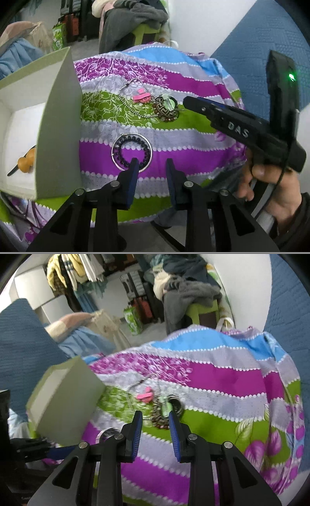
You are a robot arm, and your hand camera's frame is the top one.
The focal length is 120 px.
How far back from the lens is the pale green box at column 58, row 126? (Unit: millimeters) 93 mm
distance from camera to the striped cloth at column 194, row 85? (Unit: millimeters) 309 mm
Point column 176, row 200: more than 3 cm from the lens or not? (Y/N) Y
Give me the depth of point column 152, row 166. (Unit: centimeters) 18.1 cm
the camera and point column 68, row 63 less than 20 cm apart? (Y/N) Y
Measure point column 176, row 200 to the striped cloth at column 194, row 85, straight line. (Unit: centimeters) 31.6 cm
